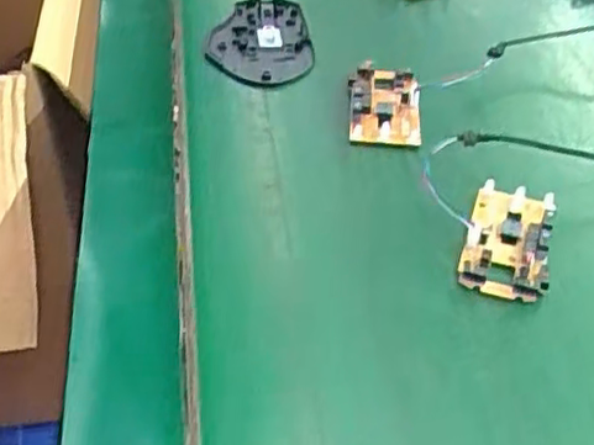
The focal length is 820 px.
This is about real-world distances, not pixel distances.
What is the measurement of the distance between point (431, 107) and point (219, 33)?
6.71 inches

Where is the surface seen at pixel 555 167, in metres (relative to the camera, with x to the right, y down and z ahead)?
(0.155, -0.033, 0.490)

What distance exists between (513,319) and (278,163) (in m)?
0.17

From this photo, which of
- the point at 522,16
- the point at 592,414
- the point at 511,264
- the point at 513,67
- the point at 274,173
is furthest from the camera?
the point at 522,16

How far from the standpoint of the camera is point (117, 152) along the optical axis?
51.3 centimetres

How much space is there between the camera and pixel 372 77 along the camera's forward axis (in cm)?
55.4

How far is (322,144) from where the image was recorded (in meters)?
0.51

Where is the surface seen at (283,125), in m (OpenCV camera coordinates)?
(-0.009, -0.063, 0.530)

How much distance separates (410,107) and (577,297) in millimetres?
175

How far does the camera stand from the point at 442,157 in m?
0.48

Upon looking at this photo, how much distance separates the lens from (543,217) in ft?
1.52

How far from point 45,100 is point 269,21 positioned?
17.1 centimetres

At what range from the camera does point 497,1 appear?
0.70 metres

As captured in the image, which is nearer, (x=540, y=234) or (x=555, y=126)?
(x=540, y=234)

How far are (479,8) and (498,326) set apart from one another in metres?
0.36

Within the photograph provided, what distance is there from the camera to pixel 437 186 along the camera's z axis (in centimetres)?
47.6

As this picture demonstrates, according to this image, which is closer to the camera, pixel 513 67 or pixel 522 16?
pixel 513 67

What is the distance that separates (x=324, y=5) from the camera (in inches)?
25.73

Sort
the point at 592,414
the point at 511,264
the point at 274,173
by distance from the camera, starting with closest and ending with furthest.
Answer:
the point at 592,414 < the point at 511,264 < the point at 274,173

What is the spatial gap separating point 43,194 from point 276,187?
0.596 ft

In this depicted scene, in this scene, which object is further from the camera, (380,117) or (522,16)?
(522,16)

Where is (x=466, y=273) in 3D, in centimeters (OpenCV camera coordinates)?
(8.9, 2.7, 43.2)

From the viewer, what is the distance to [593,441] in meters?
0.37
